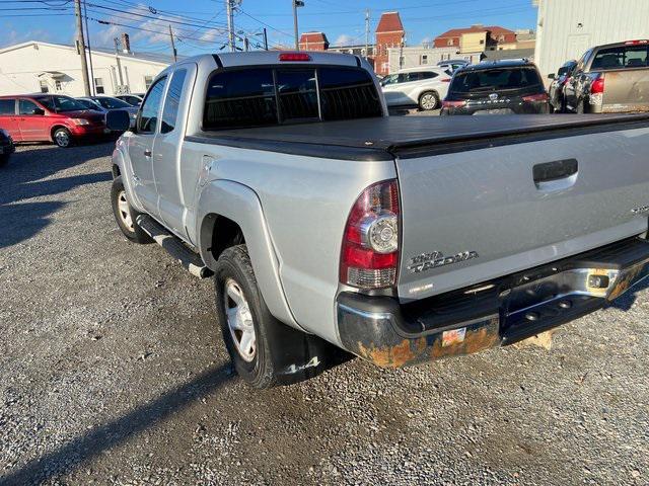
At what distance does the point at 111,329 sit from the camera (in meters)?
4.12

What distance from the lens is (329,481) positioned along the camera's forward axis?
2.45 meters

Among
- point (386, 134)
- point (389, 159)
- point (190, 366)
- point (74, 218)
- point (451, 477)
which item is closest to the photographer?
point (389, 159)

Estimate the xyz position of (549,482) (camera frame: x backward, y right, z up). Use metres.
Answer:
(-2.37, 1.02, -1.09)

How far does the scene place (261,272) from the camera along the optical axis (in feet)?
8.71

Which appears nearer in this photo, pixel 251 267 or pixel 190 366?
pixel 251 267

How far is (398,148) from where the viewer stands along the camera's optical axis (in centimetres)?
207

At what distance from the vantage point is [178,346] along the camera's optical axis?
12.4 ft

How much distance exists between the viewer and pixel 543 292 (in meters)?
2.67

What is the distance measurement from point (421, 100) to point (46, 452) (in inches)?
806

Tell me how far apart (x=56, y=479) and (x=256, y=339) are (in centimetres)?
117

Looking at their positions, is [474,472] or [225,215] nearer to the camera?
[474,472]

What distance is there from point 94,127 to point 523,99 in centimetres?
1408

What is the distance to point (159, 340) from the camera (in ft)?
12.8

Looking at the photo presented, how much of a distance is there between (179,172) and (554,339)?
2922mm

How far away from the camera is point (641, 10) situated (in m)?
19.5

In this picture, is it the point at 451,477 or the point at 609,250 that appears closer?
the point at 451,477

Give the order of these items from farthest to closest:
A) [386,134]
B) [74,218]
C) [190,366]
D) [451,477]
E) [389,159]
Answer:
[74,218], [190,366], [386,134], [451,477], [389,159]

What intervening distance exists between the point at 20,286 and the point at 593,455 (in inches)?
203

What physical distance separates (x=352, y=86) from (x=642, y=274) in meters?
2.91

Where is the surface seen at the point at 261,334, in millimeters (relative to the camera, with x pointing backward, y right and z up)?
(-2805, -343, -496)

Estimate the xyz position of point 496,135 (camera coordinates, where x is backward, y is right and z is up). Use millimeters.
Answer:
(-2336, 774, 487)

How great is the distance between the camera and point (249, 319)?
3094 millimetres
